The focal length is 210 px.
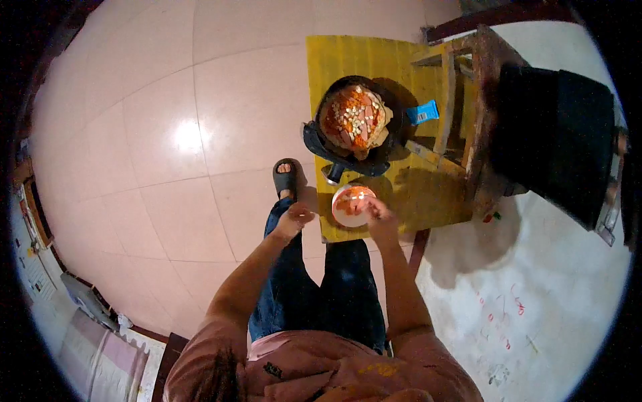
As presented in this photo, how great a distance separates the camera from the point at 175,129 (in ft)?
2.711

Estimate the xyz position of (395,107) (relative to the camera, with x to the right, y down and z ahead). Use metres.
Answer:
(0.197, -0.251, 0.496)

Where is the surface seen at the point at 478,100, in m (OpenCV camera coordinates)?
(0.272, -0.175, 0.250)

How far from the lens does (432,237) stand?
3.292 ft

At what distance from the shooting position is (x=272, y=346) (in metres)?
0.392

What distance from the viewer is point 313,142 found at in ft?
1.419

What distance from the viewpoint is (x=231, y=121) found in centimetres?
85.2

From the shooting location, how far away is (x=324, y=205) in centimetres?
64.1

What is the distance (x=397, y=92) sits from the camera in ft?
1.591

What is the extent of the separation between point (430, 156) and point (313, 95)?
1.077 ft

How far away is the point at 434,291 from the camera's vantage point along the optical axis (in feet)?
3.150

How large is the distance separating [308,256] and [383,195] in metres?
0.350

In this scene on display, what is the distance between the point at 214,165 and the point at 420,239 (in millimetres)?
1234

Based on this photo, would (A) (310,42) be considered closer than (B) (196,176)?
Yes

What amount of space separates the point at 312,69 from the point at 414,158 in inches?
15.75

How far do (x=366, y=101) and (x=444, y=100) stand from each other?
0.202m

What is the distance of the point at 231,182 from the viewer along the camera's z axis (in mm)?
982

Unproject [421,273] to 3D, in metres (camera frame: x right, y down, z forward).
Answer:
(0.620, 0.458, 1.129)

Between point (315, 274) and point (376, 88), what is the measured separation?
60.3 cm
